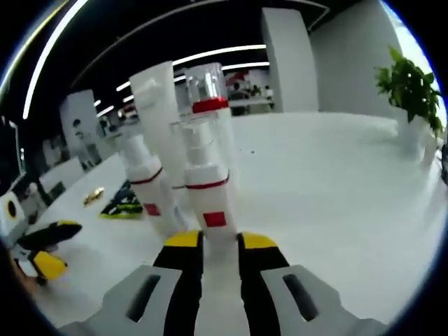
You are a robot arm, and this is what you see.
the point at (97, 169) camera range (millimeters): 491
camera range to the point at (291, 178) (millimeters): 229
the tube @ (157, 91) or the point at (221, 294) farther away: tube @ (157, 91)
the point at (153, 197) distance from viewpoint (millimeters): 117
